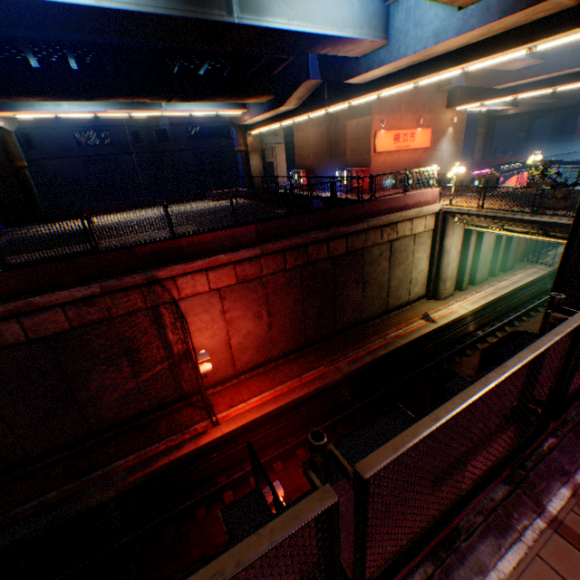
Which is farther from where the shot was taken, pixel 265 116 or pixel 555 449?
pixel 265 116

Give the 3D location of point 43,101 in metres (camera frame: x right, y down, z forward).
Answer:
(-14.60, -11.17, 17.14)

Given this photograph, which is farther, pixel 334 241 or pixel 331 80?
pixel 331 80

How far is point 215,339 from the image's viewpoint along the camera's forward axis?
1290cm

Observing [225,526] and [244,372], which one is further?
[244,372]

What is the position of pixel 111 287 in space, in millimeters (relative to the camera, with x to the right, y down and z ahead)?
(-6167, -78, 9992)

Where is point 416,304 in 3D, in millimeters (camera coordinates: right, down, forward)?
(8419, 996, 19312)

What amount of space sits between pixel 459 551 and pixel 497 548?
0.36m

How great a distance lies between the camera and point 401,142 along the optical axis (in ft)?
81.2

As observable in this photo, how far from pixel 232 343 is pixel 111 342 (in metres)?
4.78

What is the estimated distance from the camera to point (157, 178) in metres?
40.1

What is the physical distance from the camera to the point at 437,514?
75.5 inches

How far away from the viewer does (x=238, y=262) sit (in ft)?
40.1

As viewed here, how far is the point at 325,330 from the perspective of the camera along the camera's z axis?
53.0ft

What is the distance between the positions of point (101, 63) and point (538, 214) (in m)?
24.5

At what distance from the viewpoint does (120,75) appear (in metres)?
17.3

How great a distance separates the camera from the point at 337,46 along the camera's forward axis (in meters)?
12.9

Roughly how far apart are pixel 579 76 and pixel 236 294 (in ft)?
85.0

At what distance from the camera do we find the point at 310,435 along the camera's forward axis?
1330 mm

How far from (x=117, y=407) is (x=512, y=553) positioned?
1291 centimetres

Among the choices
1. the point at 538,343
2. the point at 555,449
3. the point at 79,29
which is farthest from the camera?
the point at 79,29

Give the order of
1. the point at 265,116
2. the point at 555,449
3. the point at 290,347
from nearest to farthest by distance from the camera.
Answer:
1. the point at 555,449
2. the point at 290,347
3. the point at 265,116

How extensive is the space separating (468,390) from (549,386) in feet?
4.88
